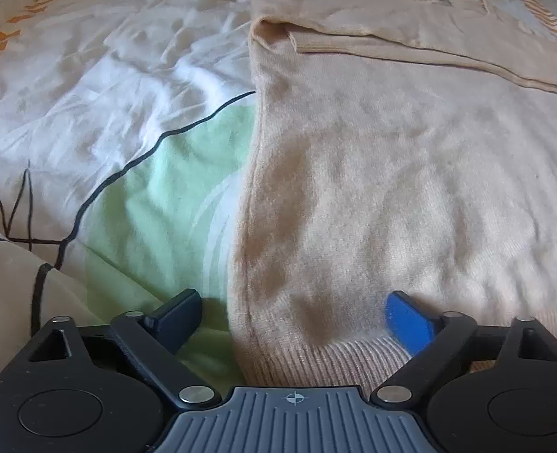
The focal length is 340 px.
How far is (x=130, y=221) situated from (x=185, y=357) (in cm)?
7.7

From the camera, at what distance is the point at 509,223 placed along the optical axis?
15.4 centimetres

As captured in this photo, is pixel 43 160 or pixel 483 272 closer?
pixel 483 272

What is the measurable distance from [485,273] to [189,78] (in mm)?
219

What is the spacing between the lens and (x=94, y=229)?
153mm

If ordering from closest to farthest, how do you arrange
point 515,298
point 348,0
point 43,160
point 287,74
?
1. point 515,298
2. point 43,160
3. point 287,74
4. point 348,0

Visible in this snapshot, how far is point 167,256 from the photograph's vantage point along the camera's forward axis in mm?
152

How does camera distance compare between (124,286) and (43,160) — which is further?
(43,160)

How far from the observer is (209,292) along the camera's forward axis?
0.143 metres

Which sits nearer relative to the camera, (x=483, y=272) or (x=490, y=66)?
(x=483, y=272)

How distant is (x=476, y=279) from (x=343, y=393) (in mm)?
115

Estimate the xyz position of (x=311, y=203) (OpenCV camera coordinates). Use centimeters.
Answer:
(1.6, -1.1, 15.9)

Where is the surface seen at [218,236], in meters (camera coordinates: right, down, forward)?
(-0.028, 0.005, 0.155)

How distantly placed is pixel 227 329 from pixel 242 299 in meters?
0.020

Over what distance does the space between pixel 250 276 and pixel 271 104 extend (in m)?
0.105

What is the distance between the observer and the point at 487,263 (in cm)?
14.5

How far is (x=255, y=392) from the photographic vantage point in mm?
63

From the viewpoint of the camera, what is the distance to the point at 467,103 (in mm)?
205

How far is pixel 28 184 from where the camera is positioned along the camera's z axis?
6.12 inches

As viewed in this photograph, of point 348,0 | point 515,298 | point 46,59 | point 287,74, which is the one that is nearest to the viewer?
point 515,298

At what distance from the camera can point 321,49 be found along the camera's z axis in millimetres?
232

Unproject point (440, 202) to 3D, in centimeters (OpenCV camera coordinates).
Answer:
(8.5, -1.2, 16.1)

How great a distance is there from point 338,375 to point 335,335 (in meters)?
0.020
